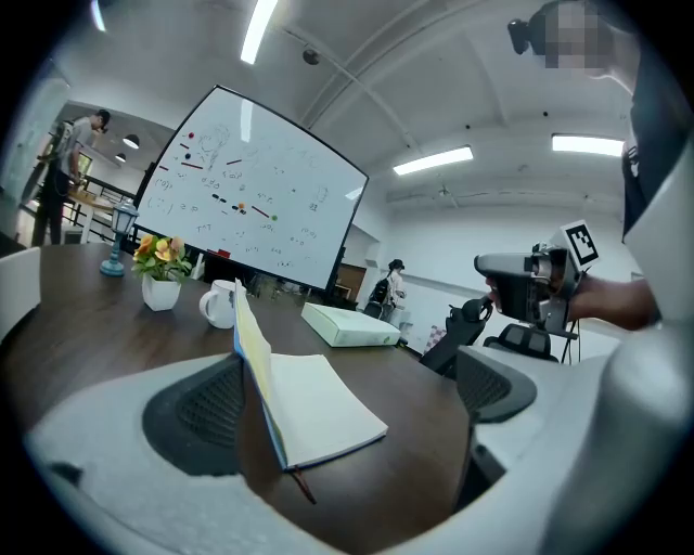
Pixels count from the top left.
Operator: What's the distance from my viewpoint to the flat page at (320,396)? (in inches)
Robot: 8.5 inches
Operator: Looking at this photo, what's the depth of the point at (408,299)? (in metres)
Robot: 3.319 metres
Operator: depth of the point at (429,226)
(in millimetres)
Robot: 3276 millimetres
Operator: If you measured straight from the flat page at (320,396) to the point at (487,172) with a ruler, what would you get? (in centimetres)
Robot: 338.6 centimetres
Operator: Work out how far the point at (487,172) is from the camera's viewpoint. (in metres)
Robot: 1.937 metres
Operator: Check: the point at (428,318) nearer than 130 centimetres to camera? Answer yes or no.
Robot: no
